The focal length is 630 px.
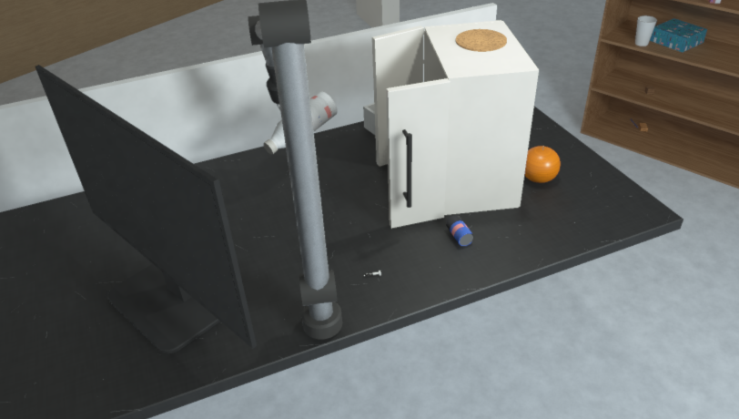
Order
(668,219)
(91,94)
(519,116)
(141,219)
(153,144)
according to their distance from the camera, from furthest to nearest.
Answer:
(91,94) > (668,219) > (519,116) > (141,219) > (153,144)

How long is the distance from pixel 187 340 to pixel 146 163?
33.9cm

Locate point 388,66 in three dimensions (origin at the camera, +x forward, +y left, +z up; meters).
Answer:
(1.347, -0.040, 0.305)

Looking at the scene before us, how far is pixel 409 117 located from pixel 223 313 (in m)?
0.48

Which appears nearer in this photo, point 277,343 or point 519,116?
point 277,343

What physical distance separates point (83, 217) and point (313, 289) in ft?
2.15

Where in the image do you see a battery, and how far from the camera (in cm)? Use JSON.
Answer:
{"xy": [460, 230], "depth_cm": 125.6}

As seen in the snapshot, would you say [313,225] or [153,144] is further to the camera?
[313,225]

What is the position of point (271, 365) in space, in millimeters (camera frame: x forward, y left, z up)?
(1060, 164, -261)

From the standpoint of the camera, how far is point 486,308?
2.27 m

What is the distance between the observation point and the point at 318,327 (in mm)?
1071

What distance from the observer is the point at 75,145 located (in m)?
1.13

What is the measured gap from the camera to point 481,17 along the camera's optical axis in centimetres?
175.0

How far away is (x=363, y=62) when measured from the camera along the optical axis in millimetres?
1681

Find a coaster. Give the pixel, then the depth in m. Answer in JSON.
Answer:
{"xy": [480, 40], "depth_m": 1.262}

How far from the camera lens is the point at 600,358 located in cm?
207.8

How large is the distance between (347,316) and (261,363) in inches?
6.79

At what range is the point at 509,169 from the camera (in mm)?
1291

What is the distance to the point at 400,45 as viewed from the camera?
1332mm
